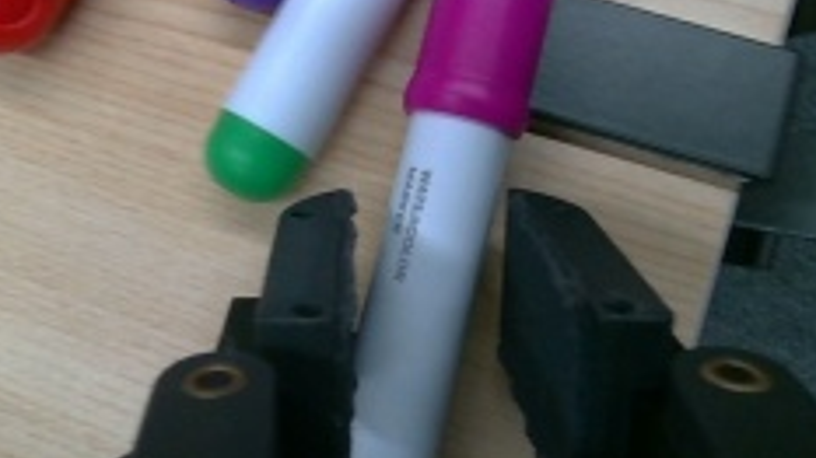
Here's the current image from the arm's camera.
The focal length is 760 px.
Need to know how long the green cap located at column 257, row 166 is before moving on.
About 13 millimeters
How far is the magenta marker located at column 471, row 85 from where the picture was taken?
About 85 millimeters
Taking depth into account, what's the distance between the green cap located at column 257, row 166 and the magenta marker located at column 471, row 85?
About 36 millimeters
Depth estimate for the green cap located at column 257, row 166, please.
About 108 millimeters
